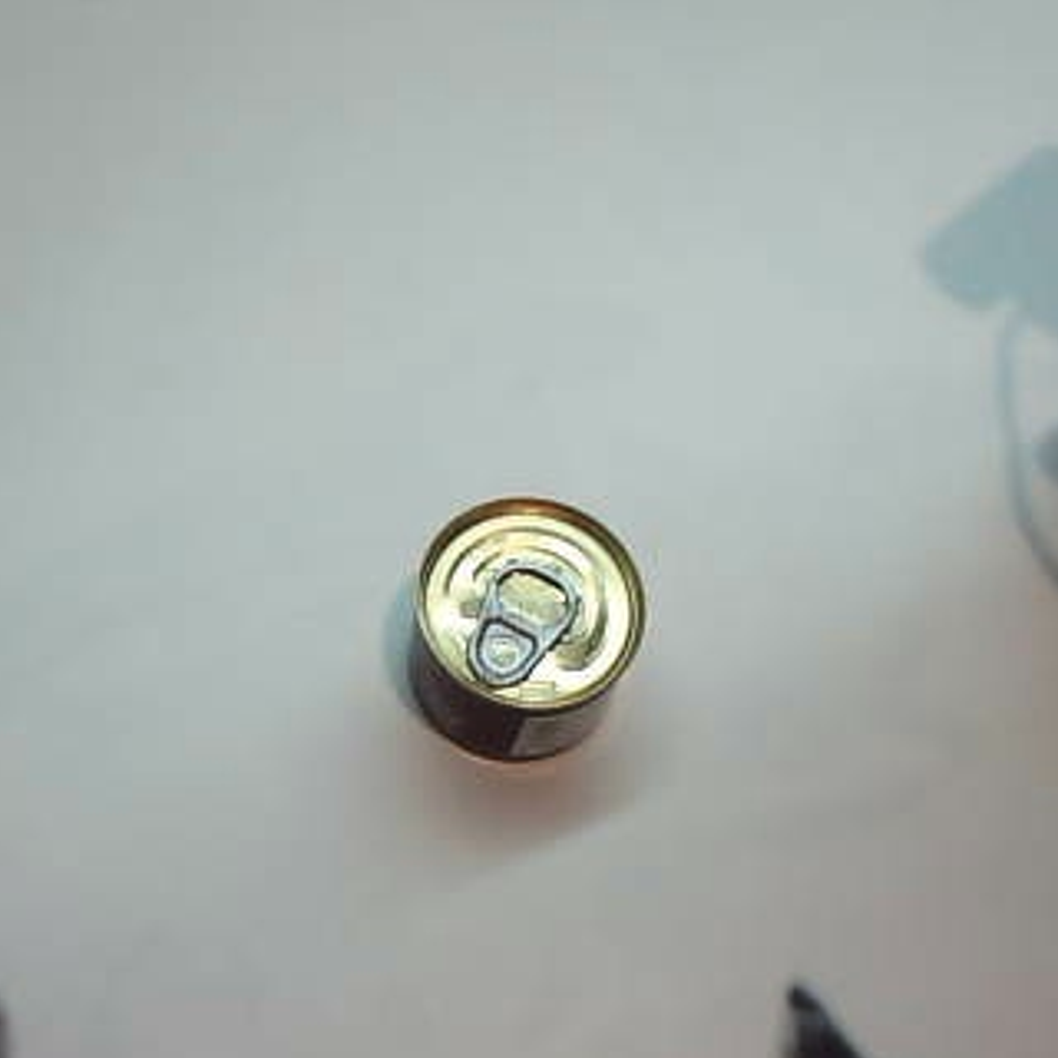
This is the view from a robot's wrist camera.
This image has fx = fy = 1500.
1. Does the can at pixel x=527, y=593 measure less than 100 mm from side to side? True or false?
True.
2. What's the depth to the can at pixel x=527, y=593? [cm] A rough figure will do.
Depth: 33 cm.
